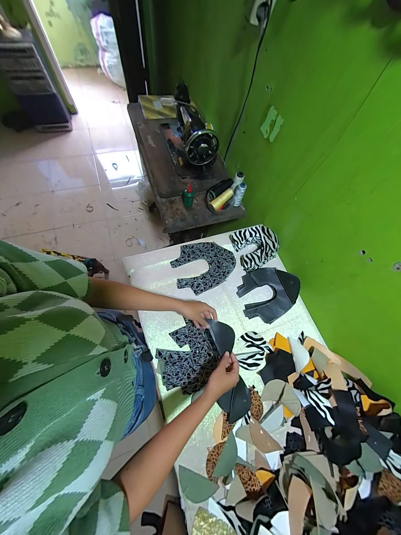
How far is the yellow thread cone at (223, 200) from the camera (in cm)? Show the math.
Endpoints: (212, 207), (233, 192)
Actual size ≈ 11.4 cm
Size in the image = sqrt((233 - 212)^2 + (207 - 192)^2) = 26 px
Focal length ≈ 180 px
Depth = focal length * actual size / size in the image = 180 * 11.4 / 26 = 78.9 cm
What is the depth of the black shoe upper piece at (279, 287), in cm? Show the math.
Endpoints: (236, 293), (299, 293)
Actual size ≈ 23.7 cm
Size in the image = 299 - 236 = 63 px
Depth = focal length * actual size / size in the image = 180 * 23.7 / 63 = 67.7 cm
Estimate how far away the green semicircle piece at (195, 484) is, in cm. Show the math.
Endpoints: (178, 468), (217, 489)
Actual size ≈ 11.9 cm
Size in the image = sqrt((217 - 178)^2 + (489 - 468)^2) = 44 px
Depth = focal length * actual size / size in the image = 180 * 11.9 / 44 = 48.7 cm
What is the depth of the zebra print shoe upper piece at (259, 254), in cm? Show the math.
Endpoints: (236, 251), (275, 233)
Actual size ≈ 17.5 cm
Size in the image = sqrt((275 - 236)^2 + (251 - 233)^2) = 43 px
Depth = focal length * actual size / size in the image = 180 * 17.5 / 43 = 73.3 cm
